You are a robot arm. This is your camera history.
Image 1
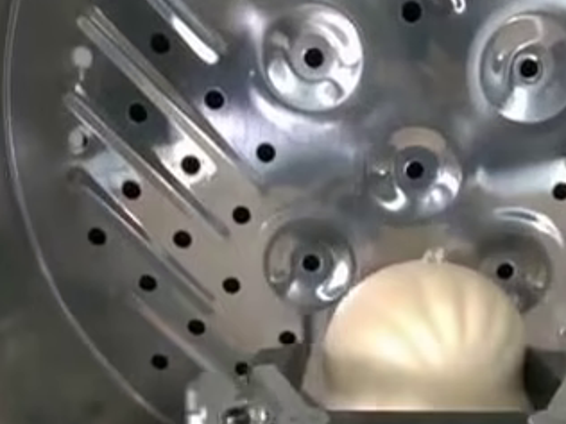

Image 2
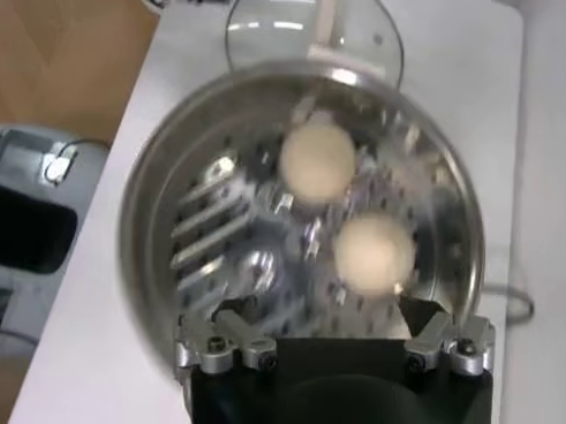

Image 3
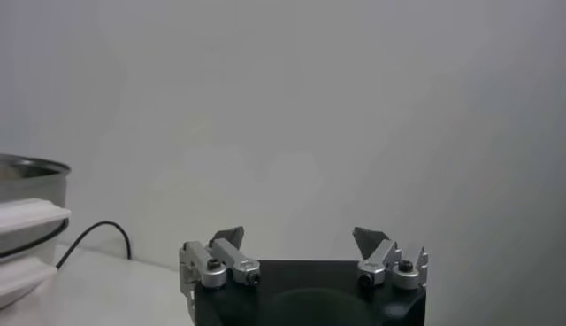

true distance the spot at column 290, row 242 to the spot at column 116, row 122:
459 mm
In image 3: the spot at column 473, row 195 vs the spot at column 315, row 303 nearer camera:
the spot at column 315, row 303
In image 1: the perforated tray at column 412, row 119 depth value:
199 mm
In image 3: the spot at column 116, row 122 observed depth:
633 mm
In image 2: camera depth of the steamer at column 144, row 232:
335 mm
